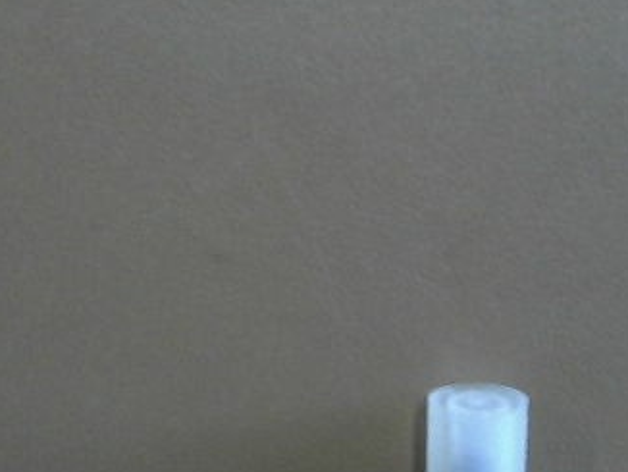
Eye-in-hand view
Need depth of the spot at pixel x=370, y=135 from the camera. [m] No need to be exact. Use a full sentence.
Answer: The estimated depth of the spot at pixel x=370, y=135 from the camera is 0.14 m.
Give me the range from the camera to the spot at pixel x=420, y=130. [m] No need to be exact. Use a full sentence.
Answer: From the look of it, the spot at pixel x=420, y=130 is 0.14 m from the camera.
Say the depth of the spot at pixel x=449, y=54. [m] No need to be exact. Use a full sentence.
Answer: From the lens, the spot at pixel x=449, y=54 is about 0.14 m away.
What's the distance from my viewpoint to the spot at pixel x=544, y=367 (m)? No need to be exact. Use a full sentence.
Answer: The camera's distance to the spot at pixel x=544, y=367 comes out to 0.14 m.
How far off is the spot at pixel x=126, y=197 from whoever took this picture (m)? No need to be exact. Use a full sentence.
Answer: The z-distance from the camera to the spot at pixel x=126, y=197 is 0.14 m.
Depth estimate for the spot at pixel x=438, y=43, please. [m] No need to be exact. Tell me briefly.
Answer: The spot at pixel x=438, y=43 sits 0.14 m from the camera.
